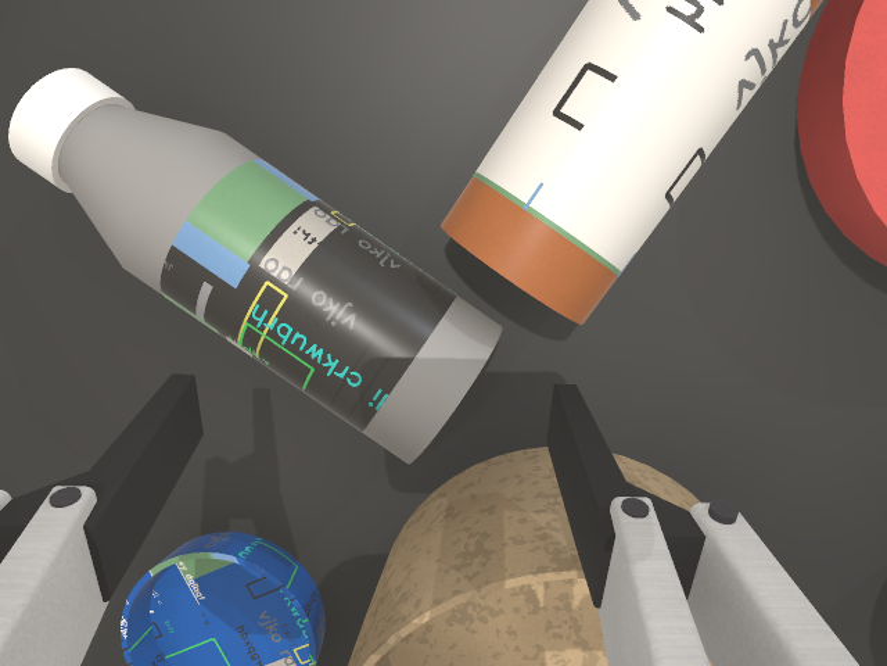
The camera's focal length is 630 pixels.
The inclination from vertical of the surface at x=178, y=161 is 54°.
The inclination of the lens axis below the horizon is 78°.
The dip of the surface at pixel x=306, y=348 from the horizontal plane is 15°.
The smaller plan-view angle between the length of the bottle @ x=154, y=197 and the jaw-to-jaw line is 32°.
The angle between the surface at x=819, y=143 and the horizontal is 90°.
